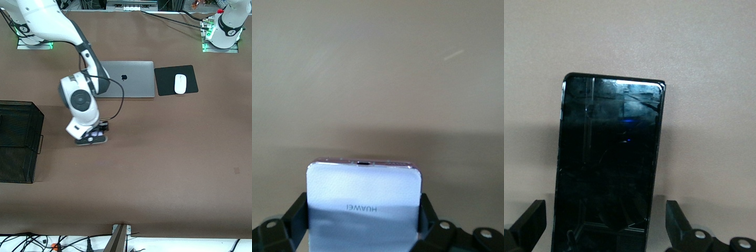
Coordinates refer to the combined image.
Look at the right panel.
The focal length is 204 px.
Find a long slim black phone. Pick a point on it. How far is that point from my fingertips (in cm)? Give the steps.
Where the fingertips would meet: pixel (606, 205), depth ≈ 16.4 cm
Long slim black phone: pixel (606, 157), depth ≈ 14.1 cm
Ahead = object depth - fingertip depth = 14.1 - 16.4 = -2.3 cm
Right of the fingertips ≈ 0.2 cm
Down from the fingertips ≈ -4.2 cm
Total distance = √(ahead² + right² + down²) = √((-2.3)² + 0.2² + (-4.2)²) = 4.8 cm
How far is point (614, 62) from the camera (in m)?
0.146
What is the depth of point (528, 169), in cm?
16.0
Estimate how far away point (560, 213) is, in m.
0.146
